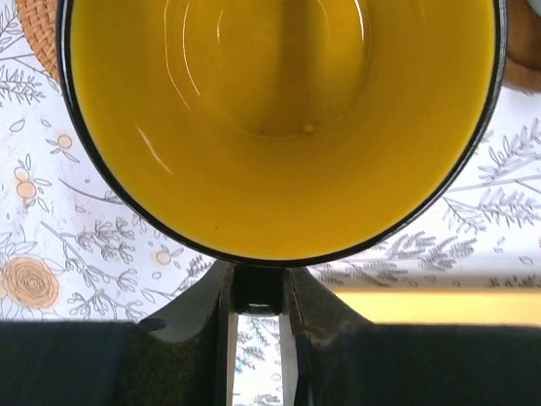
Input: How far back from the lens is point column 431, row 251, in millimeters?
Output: ~218 mm
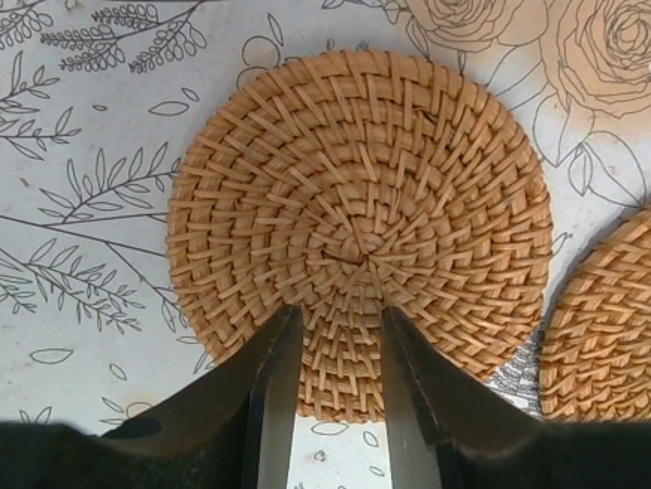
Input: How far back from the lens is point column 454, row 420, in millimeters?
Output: ~76 mm
